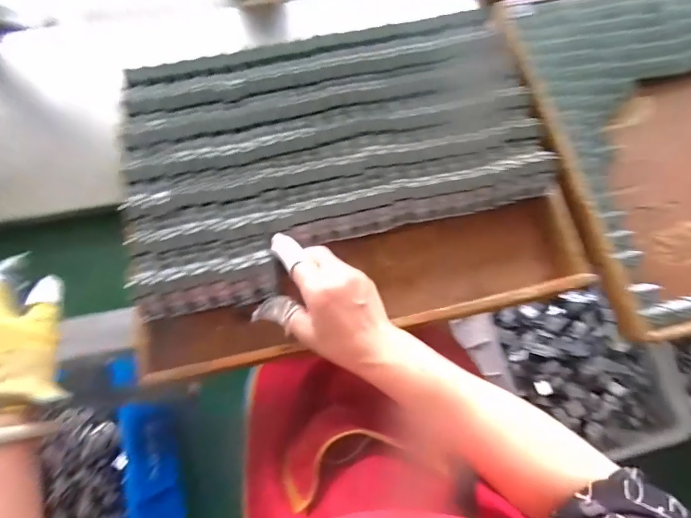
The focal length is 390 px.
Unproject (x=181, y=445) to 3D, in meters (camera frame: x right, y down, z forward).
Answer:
(-0.456, 0.519, 1.079)

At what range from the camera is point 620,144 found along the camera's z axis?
492 millimetres

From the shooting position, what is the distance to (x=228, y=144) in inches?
18.26

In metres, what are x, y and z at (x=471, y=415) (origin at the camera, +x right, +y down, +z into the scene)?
(0.109, 0.136, 0.326)

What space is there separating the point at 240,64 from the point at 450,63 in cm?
27.1

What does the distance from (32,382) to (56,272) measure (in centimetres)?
36.9

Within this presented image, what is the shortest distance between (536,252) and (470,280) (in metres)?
0.090

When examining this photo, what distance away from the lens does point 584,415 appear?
0.804 m

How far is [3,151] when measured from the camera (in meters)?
0.621

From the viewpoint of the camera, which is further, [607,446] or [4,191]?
[607,446]

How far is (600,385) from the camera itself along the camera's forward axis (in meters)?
0.819

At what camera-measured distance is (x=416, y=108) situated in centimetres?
48.2

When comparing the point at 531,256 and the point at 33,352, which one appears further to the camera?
the point at 531,256

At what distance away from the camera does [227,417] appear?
113.6cm

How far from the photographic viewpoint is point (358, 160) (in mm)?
445

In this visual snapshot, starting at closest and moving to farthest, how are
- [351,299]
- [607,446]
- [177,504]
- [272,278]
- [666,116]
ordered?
[351,299] < [272,278] < [666,116] < [607,446] < [177,504]

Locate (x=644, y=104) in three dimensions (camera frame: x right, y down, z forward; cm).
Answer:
(39.7, -20.5, 50.0)

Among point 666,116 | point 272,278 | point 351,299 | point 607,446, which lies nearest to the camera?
point 351,299

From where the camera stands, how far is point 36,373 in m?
0.352

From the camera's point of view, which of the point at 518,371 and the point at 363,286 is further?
the point at 518,371

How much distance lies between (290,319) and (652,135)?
1.709 ft

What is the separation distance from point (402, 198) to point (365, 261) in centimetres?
8.7

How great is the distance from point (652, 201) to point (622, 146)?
0.081 m
